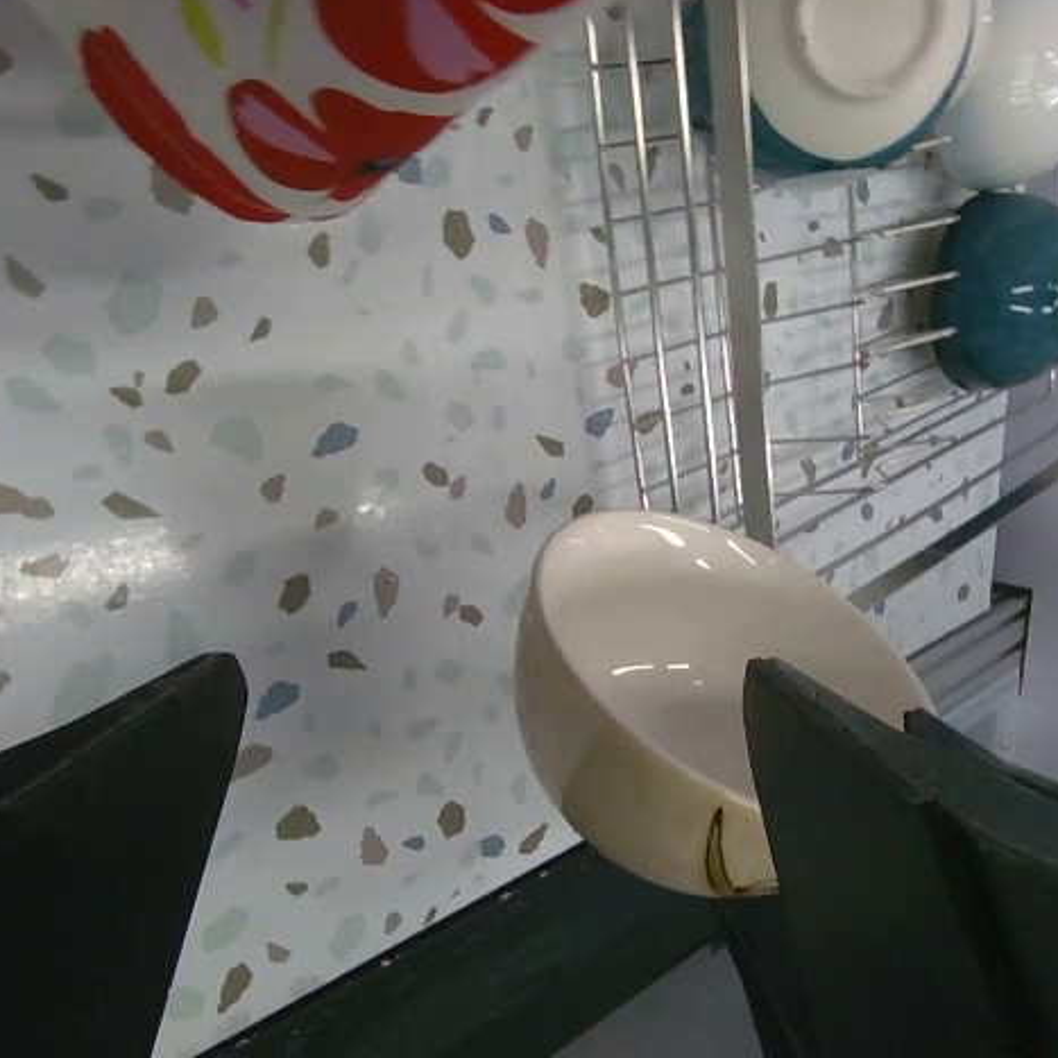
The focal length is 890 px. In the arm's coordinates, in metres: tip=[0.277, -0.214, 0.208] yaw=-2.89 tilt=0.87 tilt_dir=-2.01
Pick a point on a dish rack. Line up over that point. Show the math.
Dish rack: pixel (809, 467)
Where the gripper would land: (157, 495)
Offset right in the picture ~ 0.372 m
Offset up in the picture ~ -0.022 m (measured parallel to the ground, though from here the point appears above the landing spot)
Picture right, in the arm's axes = (cos(yaw), sin(yaw)) = (cos(-2.89), sin(-2.89)) = (-0.969, -0.249)
Picture up, in the arm's axes = (-sin(yaw), cos(yaw)) = (0.249, -0.969)
Move = offset right * picture right + offset up * picture up = 0.372 * (-0.969, -0.249) + (-0.022) * (0.249, -0.969) = (-0.366, -0.071) m
New position = tip + move = (0.277, -0.214) + (-0.366, -0.071) = (-0.089, -0.285) m
Distance to move = sqrt((-0.366)**2 + (-0.071)**2) = 0.373 m
Lined up before moving (within 0.02 m)? 0.373 >= 0.02, so no
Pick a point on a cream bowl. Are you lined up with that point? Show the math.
Cream bowl: pixel (649, 615)
Where the gripper would land: (157, 495)
Offset right in the picture ~ 0.105 m
Offset up in the picture ~ -0.028 m
Picture right, in the arm's axes = (cos(yaw), sin(yaw)) = (cos(-2.89), sin(-2.89)) = (-0.969, -0.249)
Picture up, in the arm's axes = (-sin(yaw), cos(yaw)) = (0.249, -0.969)
Move = offset right * picture right + offset up * picture up = 0.105 * (-0.969, -0.249) + (-0.028) * (0.249, -0.969) = (-0.109, 0.001) m
New position = tip + move = (0.277, -0.214) + (-0.109, 0.001) = (0.168, -0.213) m
Distance to move = sqrt((-0.109)**2 + 0.001**2) = 0.109 m
Lined up (within 0.02 m)? 0.109 >= 0.02, so no
